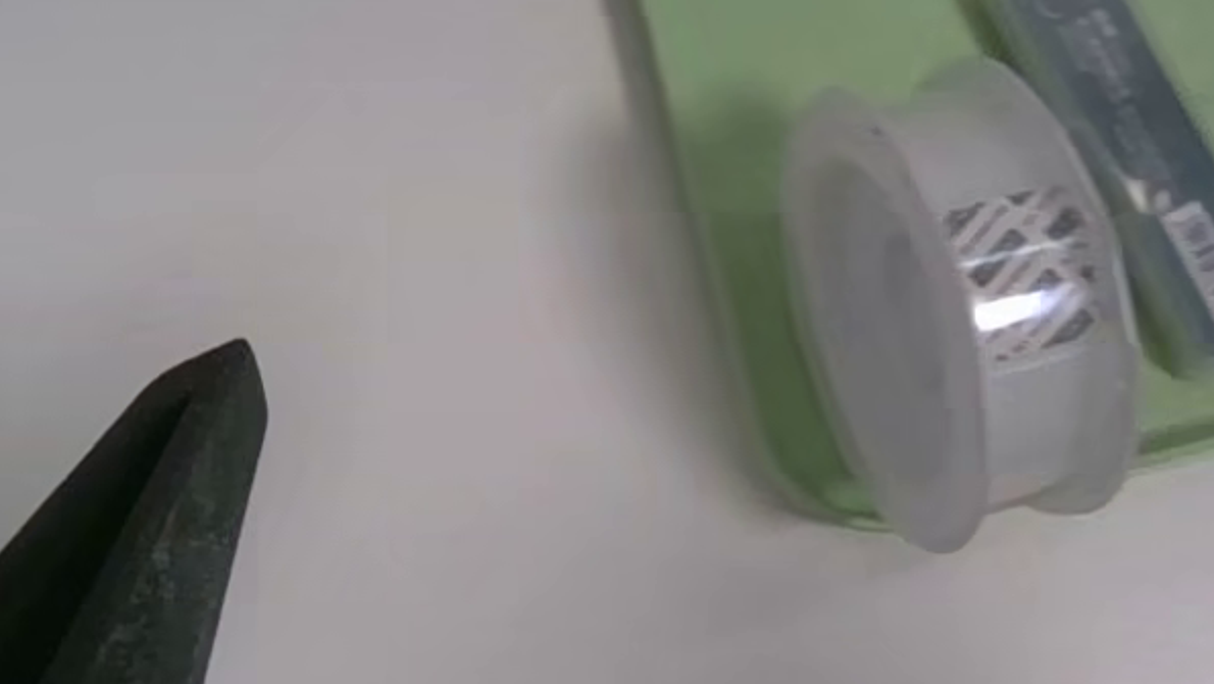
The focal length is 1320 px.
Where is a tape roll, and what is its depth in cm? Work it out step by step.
Pixel: (962, 288)
Edges: (917, 92), (1007, 503)
Apparent size = √((1007 - 917)² + (503 - 92)²) = 421 px
Actual size ≈ 8.5 cm
Distance from the camera = focal length · actual size / apparent size = 1320 · 8.5 / 421 = 26.7 cm
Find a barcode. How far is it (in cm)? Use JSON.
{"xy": [1188, 223], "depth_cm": 35.0}
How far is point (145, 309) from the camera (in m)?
0.33
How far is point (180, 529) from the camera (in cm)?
9.9
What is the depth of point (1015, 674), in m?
0.34
